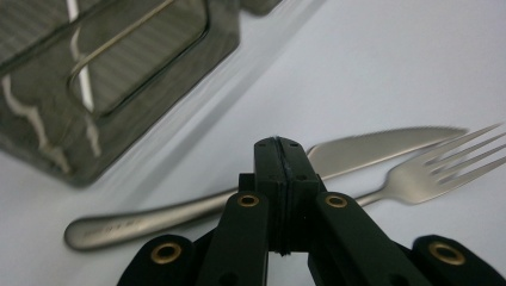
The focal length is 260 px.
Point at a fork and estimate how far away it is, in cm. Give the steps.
Position in the image: (423, 178)
Endpoints: (424, 154), (442, 193)
Span in the image = √((442 - 424)² + (193 - 154)²) = 43 px
Actual span ≈ 2.4 cm
Distance from the camera = focal length · actual span / span in the image = 260 · 2.4 / 43 = 14.5 cm
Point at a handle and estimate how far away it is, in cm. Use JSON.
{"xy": [93, 232], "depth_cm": 13.7}
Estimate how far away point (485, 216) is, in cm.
13.9
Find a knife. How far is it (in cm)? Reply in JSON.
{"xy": [339, 156], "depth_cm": 15.5}
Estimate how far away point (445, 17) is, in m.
0.211
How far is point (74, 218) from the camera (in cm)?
14.2
